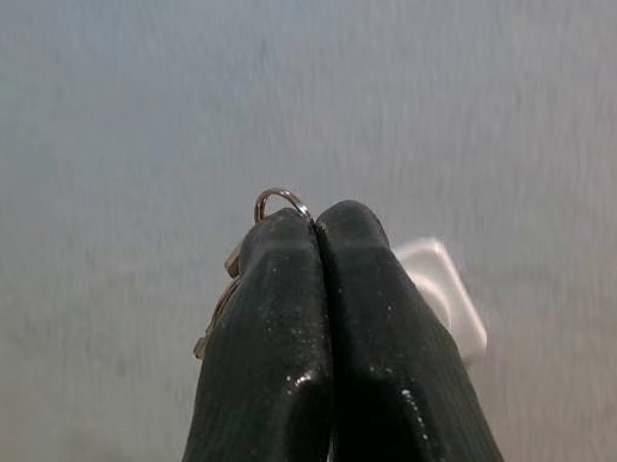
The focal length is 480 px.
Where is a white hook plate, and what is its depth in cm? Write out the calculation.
Location: (448, 291)
Edge pixels: (414, 242), (484, 352)
Span in pixels = √((484 − 414)² + (352 − 242)²) = 130 px
Physical span ≈ 4.1 cm
Distance = focal length × physical span ÷ span in pixels = 480 × 4.1 ÷ 130 = 15.1 cm
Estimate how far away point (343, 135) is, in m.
0.164
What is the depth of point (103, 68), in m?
0.191
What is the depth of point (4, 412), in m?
0.225
